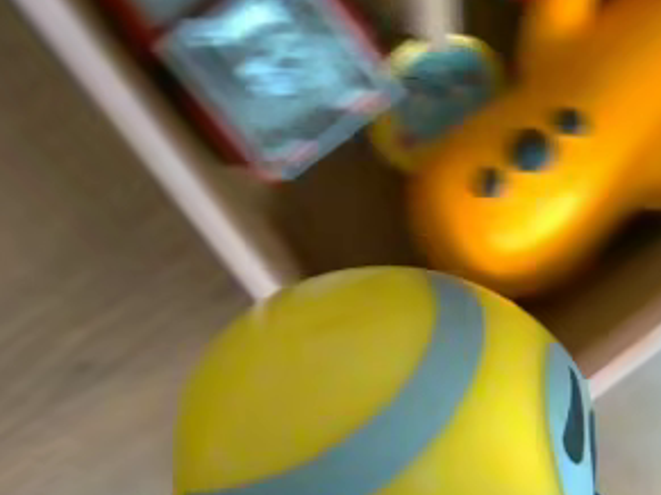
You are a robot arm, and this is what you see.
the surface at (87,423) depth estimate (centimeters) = 28
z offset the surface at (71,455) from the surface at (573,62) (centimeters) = 7
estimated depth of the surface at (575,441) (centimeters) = 8
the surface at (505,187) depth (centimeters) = 20
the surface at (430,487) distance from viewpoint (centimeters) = 7
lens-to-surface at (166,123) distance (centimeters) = 18
